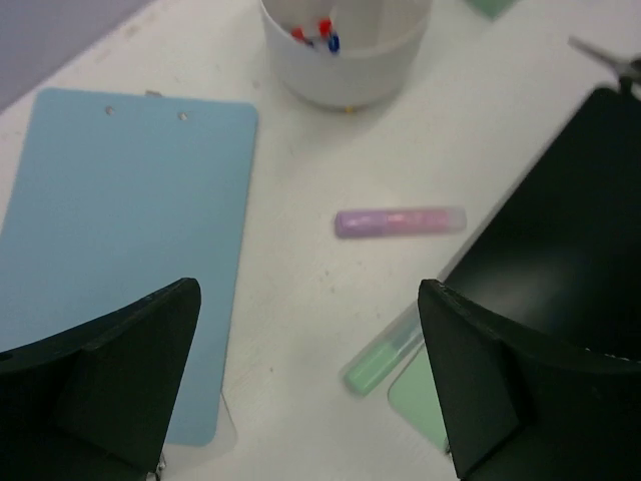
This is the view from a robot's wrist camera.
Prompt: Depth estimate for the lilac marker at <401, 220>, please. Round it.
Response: 36 centimeters or so.

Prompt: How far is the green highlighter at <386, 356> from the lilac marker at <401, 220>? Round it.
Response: Straight line: 12 centimeters.

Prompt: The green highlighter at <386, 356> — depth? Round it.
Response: Looks like 33 centimeters.

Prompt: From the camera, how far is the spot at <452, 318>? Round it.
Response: 11 centimeters.

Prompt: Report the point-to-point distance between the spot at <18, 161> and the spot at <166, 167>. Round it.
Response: Approximately 15 centimeters.

